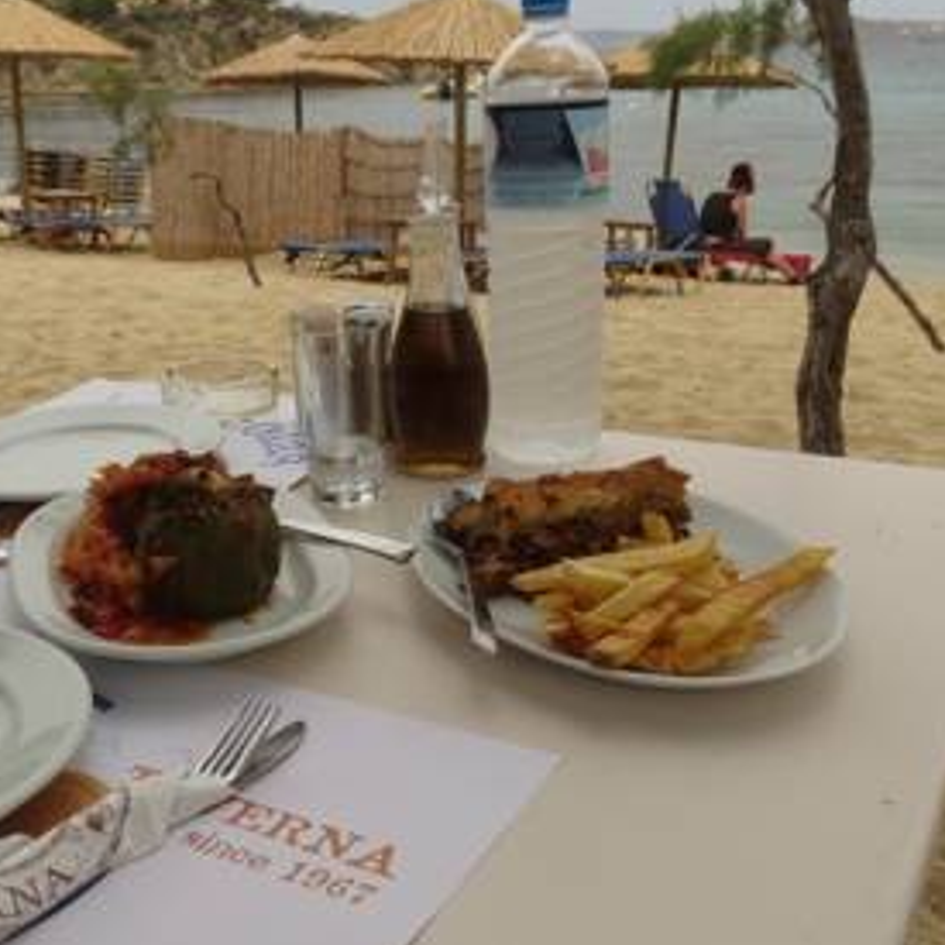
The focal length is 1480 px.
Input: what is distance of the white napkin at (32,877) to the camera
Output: ~23.2 inches
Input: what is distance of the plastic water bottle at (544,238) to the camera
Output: ~40.0 inches
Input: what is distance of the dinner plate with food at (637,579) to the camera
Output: ~29.6 inches
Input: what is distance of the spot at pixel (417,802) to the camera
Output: ~26.0 inches
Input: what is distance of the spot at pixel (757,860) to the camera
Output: ~24.4 inches
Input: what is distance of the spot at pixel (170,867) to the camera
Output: ~24.6 inches
